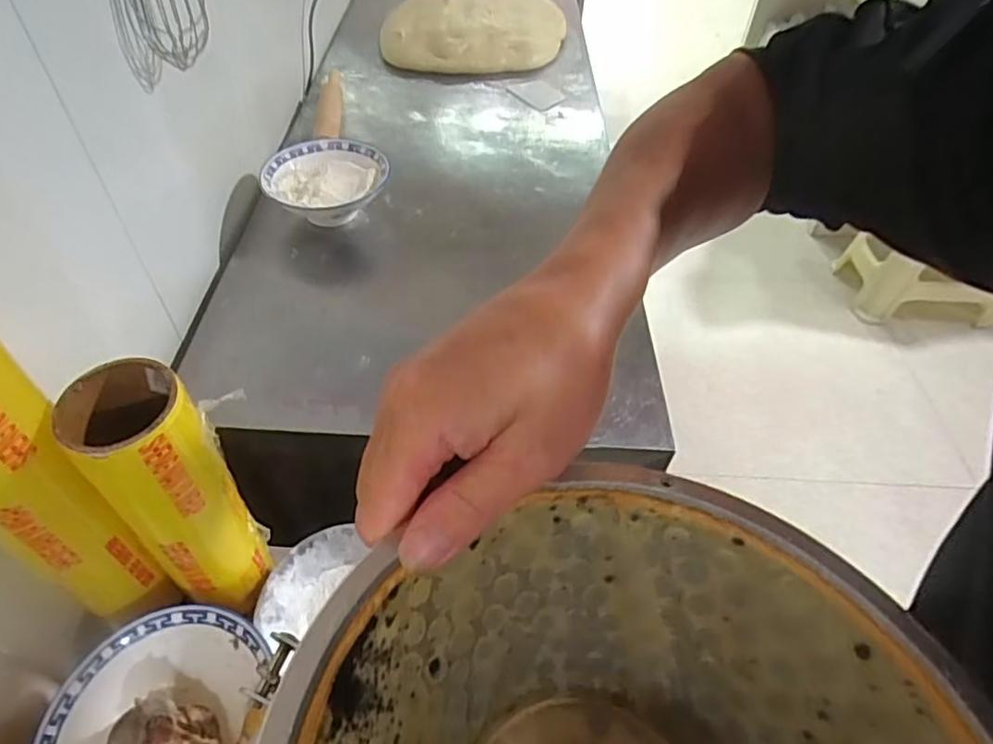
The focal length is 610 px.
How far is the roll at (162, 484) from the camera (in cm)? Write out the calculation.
Endpoints: (90, 370), (250, 610)
Physical size: about 25.2 cm
Size in pixels = sqrt((250 - 90)^2 + (610 - 370)^2) = 288 px
Depth = focal length * physical size / size in pixels = 610 * 25.2 / 288 = 53.4 cm
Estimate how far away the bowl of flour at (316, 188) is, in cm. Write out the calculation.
Endpoints: (259, 177), (388, 177)
Physical size: about 20.4 cm
Size in pixels = 388 - 259 = 129 px
Depth = focal length * physical size / size in pixels = 610 * 20.4 / 129 = 96.5 cm
